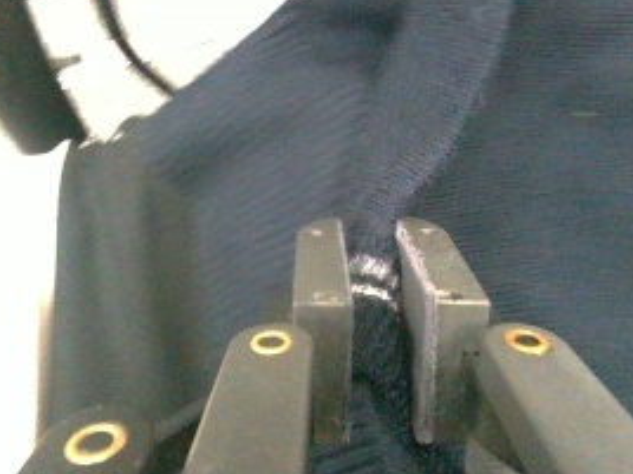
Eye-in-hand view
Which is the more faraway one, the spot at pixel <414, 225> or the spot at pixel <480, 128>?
The spot at pixel <480, 128>.

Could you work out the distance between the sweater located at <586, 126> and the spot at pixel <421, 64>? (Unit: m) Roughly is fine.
0.05 meters.

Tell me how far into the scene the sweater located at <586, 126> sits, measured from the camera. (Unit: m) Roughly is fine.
0.14 meters.

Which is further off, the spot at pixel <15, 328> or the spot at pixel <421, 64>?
The spot at pixel <15, 328>.

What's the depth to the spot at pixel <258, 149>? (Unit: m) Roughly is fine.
0.16 meters.

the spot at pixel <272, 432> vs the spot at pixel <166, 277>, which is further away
The spot at pixel <166, 277>.

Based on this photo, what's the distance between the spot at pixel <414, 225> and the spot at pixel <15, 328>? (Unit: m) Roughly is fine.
0.20 meters.

